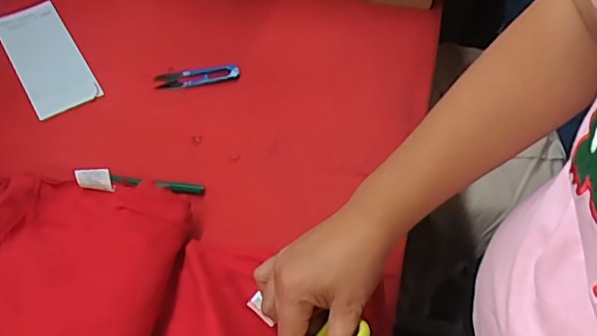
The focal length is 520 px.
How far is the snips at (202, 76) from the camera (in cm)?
65.4
